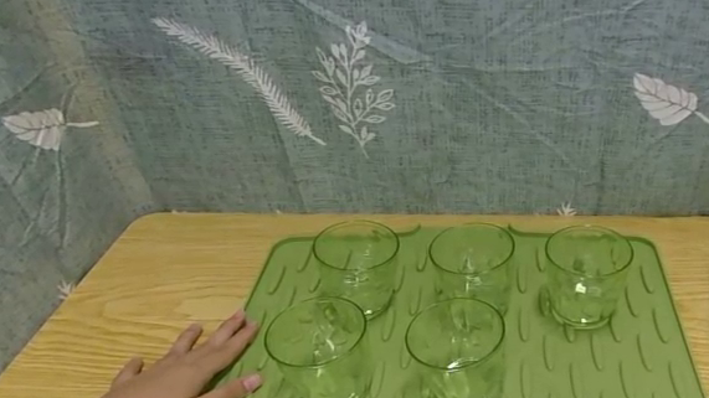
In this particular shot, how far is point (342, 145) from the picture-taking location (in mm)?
662

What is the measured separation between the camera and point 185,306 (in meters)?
0.628

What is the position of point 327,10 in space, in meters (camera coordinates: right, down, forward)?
(-0.021, -0.185, 0.566)

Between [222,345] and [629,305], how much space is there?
1.191 ft

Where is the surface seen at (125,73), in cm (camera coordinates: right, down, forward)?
(-21.5, -13.4, 66.0)

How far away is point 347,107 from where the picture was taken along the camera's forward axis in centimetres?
62.7

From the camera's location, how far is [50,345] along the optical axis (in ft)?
1.997

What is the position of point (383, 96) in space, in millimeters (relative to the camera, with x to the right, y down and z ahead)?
(30, -111, 611)

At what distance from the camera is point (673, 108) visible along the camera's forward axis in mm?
553

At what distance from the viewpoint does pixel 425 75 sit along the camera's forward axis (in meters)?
0.589

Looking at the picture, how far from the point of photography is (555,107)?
57.9 cm

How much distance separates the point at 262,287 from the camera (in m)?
0.627

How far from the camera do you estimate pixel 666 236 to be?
601 millimetres
